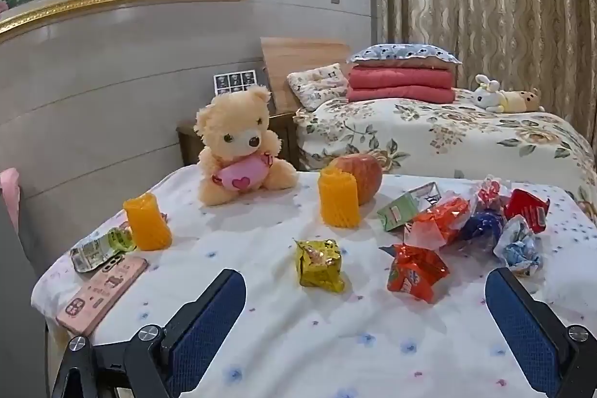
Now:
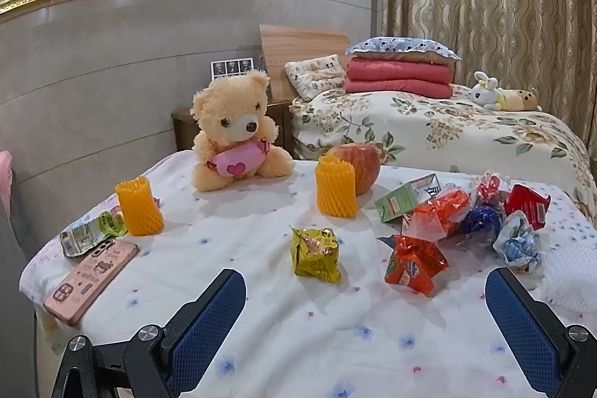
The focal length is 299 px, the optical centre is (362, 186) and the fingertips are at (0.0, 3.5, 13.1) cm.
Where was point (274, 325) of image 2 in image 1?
[280, 334]
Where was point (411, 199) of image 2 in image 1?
[412, 207]
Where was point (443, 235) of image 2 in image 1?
[442, 242]
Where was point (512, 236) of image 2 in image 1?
[512, 241]
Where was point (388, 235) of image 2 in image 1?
[389, 245]
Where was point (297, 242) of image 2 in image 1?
[300, 254]
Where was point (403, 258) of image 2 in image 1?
[403, 267]
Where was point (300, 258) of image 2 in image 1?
[304, 270]
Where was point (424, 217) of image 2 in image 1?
[423, 226]
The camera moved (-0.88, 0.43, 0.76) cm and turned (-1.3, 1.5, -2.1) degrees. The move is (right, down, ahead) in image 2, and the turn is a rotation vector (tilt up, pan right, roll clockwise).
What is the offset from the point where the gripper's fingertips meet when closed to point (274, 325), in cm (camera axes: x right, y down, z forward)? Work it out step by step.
Same point in image 1: (280, 334)
Lens distortion: too large to triangulate
Depth by eye ≈ 23.2 cm
Right of the camera ≈ -7.7 cm
Down from the camera ≈ 12.1 cm
From the fingertips = (right, down, depth) - fingertips = (-7.7, 12.1, 23.2) - (0.0, 3.5, 13.1) = (-7.7, 8.6, 10.1) cm
Between the fingers? no
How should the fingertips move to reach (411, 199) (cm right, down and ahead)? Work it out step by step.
Same point in image 1: (412, 207)
Lens distortion: small
With the camera's turn undone = (412, 207) rotated by (1.3, -1.5, 2.1) degrees = (403, 202)
Shift in x = 403 - 411 = -8 px, too small to triangulate
Depth by eye ≈ 34.9 cm
Right of the camera = (x - centre x) × depth / focal length = (411 - 362) × 34.9 / 299 = 5.7 cm
Down from the camera = (y - centre y) × depth / focal length = (199 - 186) × 34.9 / 299 = 1.5 cm
From the fingertips = (right, down, depth) - fingertips = (5.7, 1.5, 34.9) - (0.0, 3.5, 13.1) = (5.7, -2.0, 21.8) cm
Between the fingers? no
